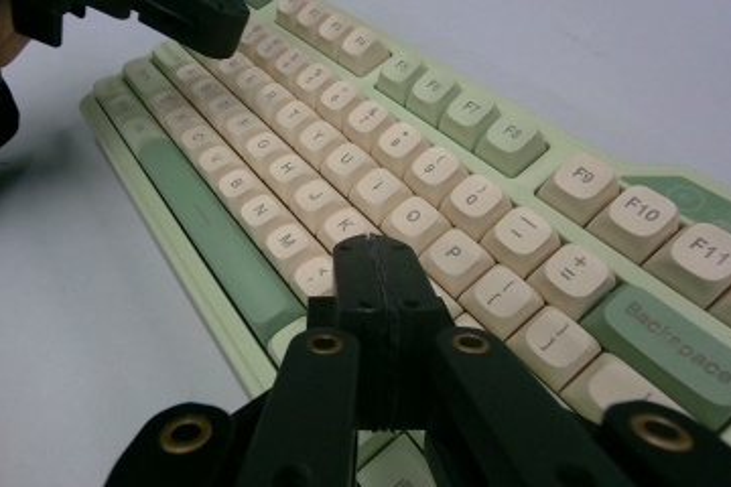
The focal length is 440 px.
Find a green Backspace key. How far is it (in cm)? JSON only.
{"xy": [675, 337], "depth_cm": 11.0}
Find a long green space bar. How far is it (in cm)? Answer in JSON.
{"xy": [206, 230], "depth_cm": 16.8}
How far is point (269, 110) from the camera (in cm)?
19.7
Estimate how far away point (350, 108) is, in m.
0.18
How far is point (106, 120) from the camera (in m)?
0.23
